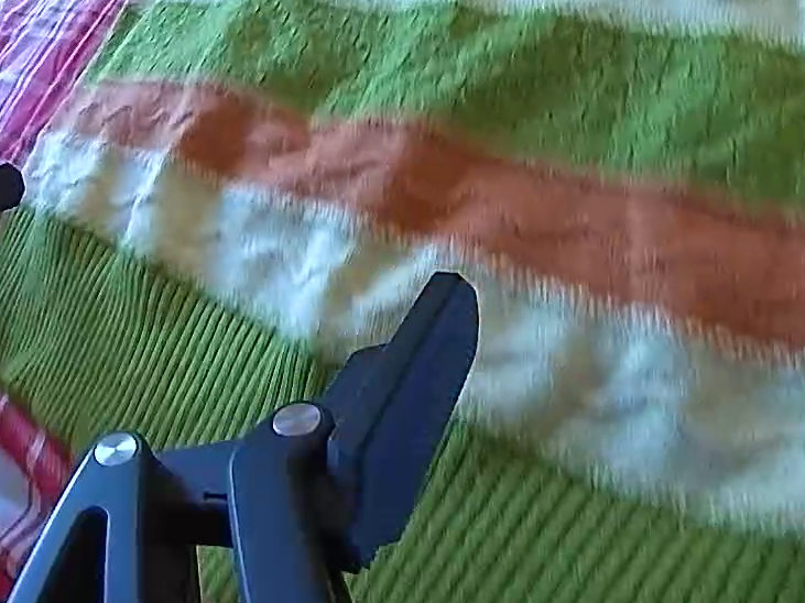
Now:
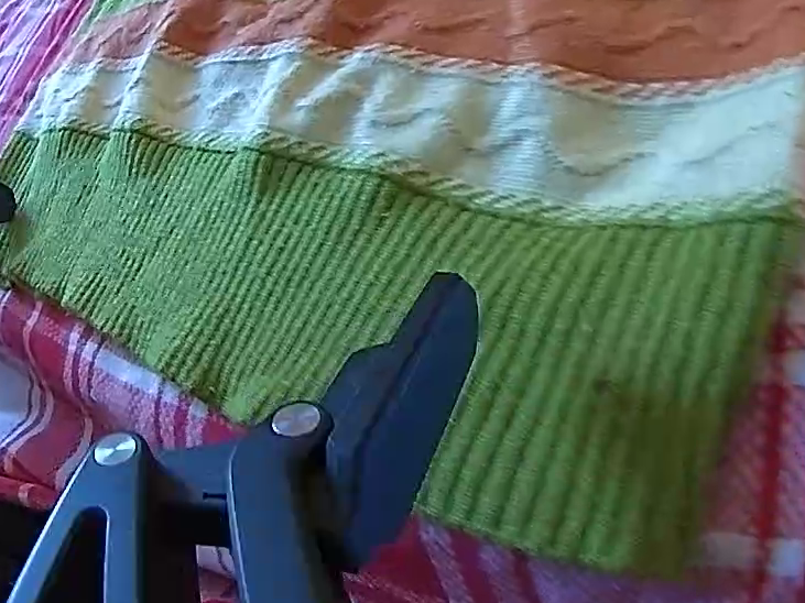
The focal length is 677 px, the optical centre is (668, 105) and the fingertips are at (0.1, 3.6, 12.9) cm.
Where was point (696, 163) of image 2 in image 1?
out of view
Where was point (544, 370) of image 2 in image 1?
out of view
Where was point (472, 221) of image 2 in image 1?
[589, 500]
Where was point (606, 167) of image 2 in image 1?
[748, 453]
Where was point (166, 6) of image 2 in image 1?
[184, 96]
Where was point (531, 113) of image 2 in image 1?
[659, 378]
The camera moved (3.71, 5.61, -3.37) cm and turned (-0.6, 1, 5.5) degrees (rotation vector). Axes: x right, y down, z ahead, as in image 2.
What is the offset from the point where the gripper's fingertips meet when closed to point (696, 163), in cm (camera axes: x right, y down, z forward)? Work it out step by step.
In image 1: out of view, so can't triangulate
Estimated depth ~ 15.3 cm
Right of the camera = (x - centre x) * depth / focal length = (696 - 668) * 15.3 / 677 = 0.6 cm
Down from the camera = (y - centre y) * depth / focal length = (163 - 105) * 15.3 / 677 = 1.3 cm
Offset = (right, down, depth) - fingertips = (0.6, 1.3, 15.3) - (0.1, 3.6, 12.9) = (0.5, -2.3, 2.4) cm
Between the fingers? no
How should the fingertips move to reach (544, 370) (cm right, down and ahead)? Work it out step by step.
In image 1: out of view, so can't triangulate
Estimated depth ~ 12.6 cm
Right of the camera ~ -2.5 cm
Down from the camera ~ 5.3 cm
Offset = (right, down, depth) - fingertips = (-2.5, 5.3, 12.6) - (0.1, 3.6, 12.9) = (-2.6, 1.7, -0.3) cm
Between the fingers? maybe
